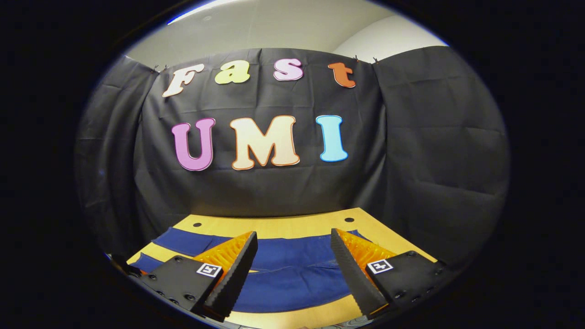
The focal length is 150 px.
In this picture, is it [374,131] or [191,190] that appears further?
[374,131]

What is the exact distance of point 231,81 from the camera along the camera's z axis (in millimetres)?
666

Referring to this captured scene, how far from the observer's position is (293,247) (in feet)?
1.477

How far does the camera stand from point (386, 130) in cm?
88.6

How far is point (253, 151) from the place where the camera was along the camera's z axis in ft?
2.312

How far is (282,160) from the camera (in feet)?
2.408

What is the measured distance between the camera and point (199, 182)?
66.7 centimetres

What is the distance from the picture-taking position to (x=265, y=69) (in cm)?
69.6

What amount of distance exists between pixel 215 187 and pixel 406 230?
1285 millimetres

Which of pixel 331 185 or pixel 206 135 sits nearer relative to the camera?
pixel 206 135

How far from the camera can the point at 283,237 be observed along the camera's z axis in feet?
1.781

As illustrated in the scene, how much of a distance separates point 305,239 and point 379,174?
744 millimetres

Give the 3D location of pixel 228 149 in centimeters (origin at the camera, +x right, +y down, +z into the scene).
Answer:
(-32.6, -10.9, 68.4)

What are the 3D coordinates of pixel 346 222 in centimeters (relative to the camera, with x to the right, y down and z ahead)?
(28.1, 31.9, 67.3)

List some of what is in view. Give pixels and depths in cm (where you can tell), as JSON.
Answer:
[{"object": "table", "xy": [274, 224], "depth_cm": 67.4}, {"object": "jeans", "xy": [292, 278]}]

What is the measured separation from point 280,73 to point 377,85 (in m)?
0.781

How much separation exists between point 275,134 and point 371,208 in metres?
0.873
